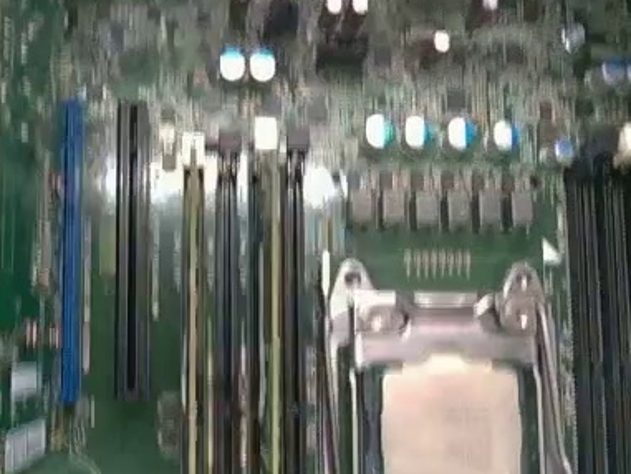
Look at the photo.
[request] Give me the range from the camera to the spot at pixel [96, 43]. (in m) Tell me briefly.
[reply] Somewhere near 0.209 metres.
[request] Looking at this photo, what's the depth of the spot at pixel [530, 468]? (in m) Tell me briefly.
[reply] Looks like 0.202 metres.
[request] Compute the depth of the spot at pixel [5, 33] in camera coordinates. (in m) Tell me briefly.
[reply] I'd say 0.136 metres.
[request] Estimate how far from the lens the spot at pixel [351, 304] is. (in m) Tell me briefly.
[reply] Looks like 0.204 metres.
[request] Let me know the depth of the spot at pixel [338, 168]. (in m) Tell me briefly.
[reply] Somewhere near 0.214 metres.
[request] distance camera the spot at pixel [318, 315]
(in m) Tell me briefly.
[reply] 0.204 metres from the camera.
